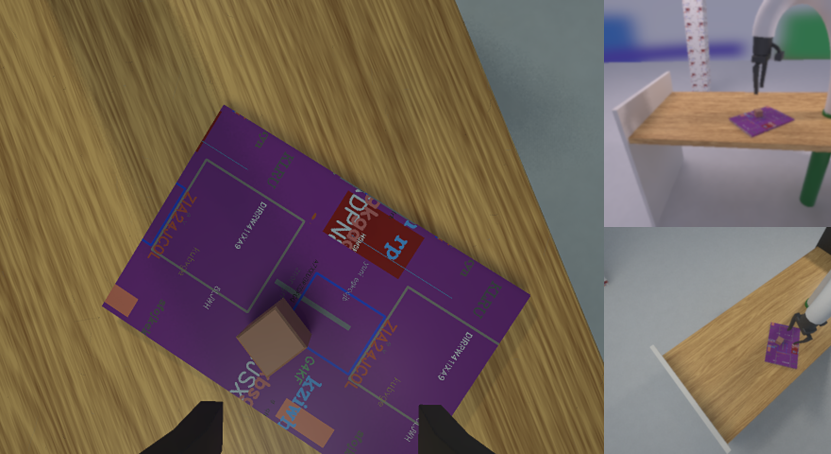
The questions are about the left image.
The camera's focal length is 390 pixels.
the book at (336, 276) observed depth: 26.5 centimeters
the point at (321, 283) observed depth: 26.6 centimeters
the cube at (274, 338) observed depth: 23.8 centimeters
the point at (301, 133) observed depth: 27.7 centimeters
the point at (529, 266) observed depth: 25.9 centimeters
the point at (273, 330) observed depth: 23.8 centimeters
